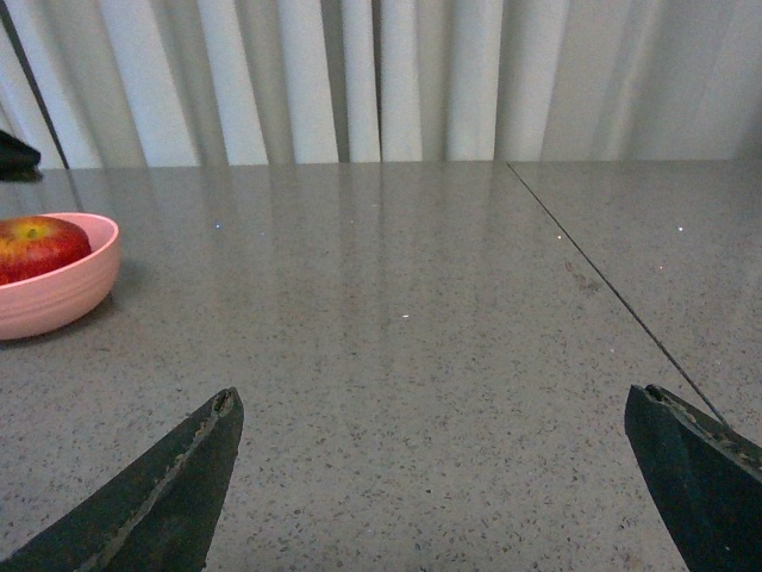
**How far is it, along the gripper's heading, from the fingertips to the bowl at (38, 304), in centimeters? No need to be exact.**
18 cm

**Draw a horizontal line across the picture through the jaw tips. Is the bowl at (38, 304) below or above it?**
Above

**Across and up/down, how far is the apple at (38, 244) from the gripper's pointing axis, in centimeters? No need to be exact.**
25 cm left, then 7 cm down

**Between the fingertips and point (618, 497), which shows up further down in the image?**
Point (618, 497)

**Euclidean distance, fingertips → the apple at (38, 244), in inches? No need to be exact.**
14 in

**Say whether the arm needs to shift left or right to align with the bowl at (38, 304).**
Left

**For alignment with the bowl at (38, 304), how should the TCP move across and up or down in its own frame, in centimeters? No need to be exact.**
23 cm left, then 9 cm down

